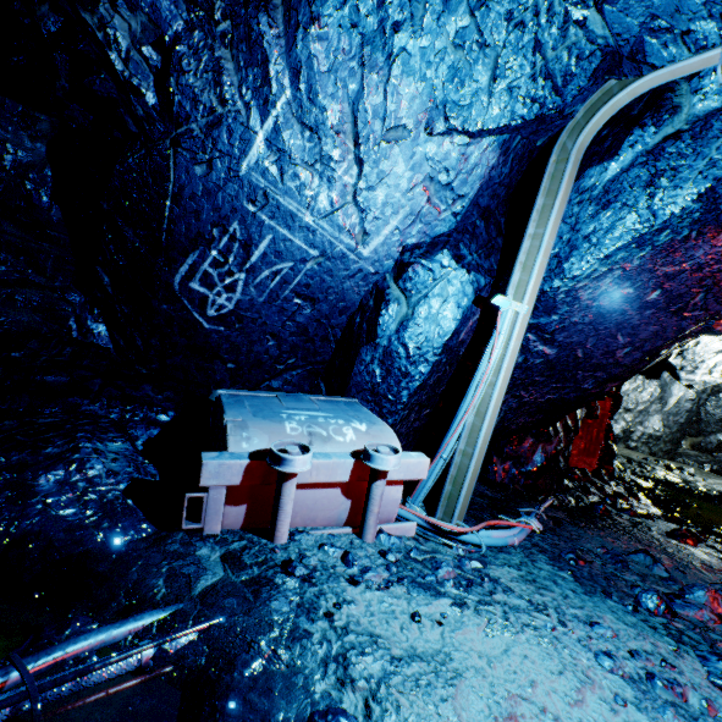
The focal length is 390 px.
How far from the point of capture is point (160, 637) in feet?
5.51

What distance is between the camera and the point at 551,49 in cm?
269

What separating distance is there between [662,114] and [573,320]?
63.8 inches

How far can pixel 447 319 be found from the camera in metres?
3.62

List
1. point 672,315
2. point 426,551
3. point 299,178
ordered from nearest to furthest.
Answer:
point 426,551 < point 299,178 < point 672,315

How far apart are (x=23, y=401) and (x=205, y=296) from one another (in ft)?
5.10

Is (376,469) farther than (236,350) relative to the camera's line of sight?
No

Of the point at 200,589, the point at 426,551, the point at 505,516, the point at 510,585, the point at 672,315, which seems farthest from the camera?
the point at 505,516

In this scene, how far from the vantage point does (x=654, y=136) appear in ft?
9.21

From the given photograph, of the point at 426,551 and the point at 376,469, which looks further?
the point at 426,551

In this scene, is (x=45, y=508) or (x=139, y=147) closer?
(x=45, y=508)

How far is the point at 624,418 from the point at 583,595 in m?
13.7

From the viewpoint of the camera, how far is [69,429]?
2.65 m

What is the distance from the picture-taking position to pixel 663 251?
9.93 feet

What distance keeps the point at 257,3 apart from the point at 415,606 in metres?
3.65

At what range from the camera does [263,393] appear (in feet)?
11.6

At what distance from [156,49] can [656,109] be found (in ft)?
11.2

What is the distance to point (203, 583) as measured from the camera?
2.03 metres

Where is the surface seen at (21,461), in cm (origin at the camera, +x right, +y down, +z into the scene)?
(-203, 60, 232)

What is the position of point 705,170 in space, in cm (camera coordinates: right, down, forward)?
(233, -129, 266)

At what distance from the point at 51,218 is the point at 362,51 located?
300 cm

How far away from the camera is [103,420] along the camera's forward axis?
2913 millimetres

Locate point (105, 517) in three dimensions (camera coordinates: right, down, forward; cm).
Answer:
(-150, 92, 229)
